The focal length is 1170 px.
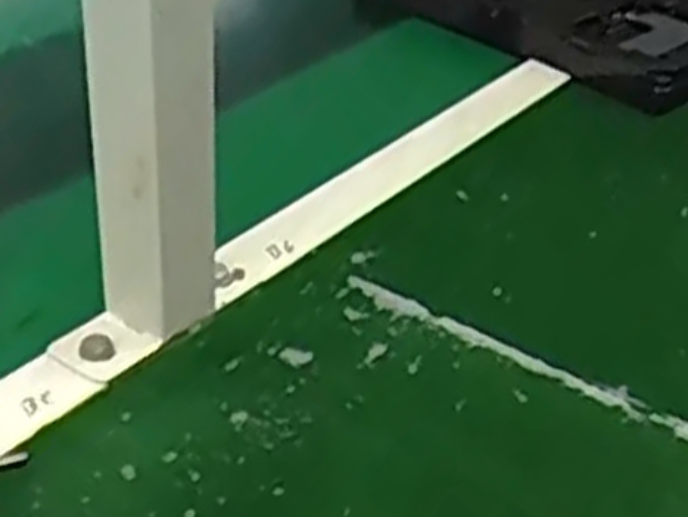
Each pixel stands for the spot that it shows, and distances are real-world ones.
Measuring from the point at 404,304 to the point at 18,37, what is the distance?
1.293 ft

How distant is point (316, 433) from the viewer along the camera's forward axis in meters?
0.542

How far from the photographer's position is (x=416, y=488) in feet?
1.711

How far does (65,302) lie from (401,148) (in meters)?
0.256

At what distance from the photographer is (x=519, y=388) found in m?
0.576

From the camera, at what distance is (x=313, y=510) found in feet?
1.634

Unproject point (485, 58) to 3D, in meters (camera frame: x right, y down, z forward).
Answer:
(0.113, -0.159, 0.938)

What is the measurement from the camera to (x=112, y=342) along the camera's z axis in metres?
0.580

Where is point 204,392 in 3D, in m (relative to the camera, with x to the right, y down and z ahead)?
(-0.067, 0.064, 0.562)

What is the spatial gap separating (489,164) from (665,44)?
211 millimetres

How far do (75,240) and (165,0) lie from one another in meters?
0.201

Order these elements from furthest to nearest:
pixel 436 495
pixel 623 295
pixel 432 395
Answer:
pixel 623 295 > pixel 432 395 > pixel 436 495

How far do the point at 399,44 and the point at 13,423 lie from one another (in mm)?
568

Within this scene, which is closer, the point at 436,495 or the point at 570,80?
the point at 436,495

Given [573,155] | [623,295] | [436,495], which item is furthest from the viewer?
[573,155]

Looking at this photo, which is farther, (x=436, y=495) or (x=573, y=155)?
(x=573, y=155)

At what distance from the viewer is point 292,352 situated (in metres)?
0.590

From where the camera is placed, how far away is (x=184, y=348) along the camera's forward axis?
59.3cm

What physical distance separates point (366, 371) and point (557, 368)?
97 mm

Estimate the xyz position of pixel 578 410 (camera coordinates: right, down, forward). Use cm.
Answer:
(11.6, 7.5, 56.7)

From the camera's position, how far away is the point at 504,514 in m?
0.513

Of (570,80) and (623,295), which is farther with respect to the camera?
(570,80)

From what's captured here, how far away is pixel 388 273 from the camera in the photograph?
0.658 metres
